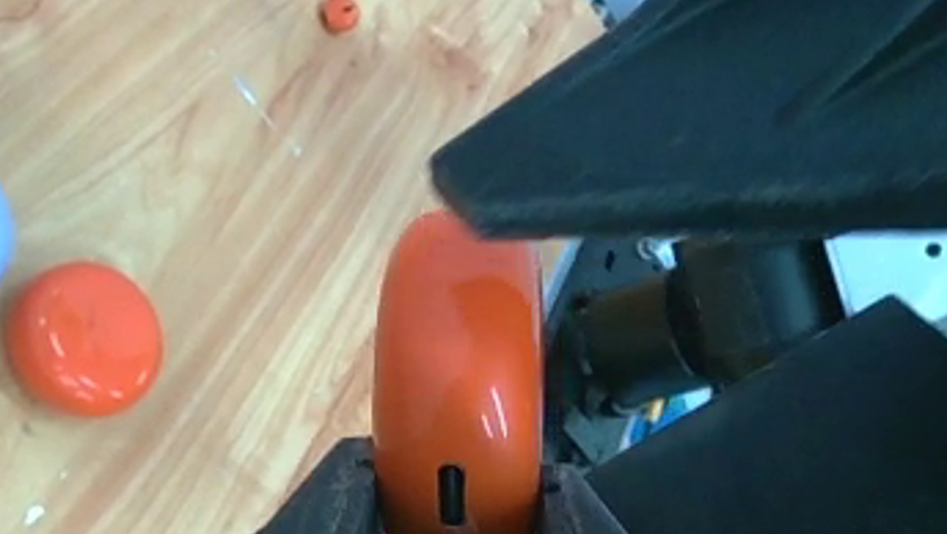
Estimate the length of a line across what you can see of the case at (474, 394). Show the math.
True size ≈ 1.9 cm
Edge pixels: (373, 394), (540, 394)
Size in the image = 540 − 373 = 167 px
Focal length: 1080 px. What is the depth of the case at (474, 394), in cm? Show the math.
Distance from the camera = focal length × true size ÷ size in the image = 1080 × 1.9 ÷ 167 = 12.3 cm
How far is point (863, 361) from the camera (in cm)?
17.7
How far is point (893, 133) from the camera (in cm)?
9.6
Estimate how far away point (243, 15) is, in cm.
44.2
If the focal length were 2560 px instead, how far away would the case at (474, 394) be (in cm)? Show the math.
Distance from the camera = focal length × true size ÷ size in the image = 2560 × 1.9 ÷ 167 = 29.1 cm
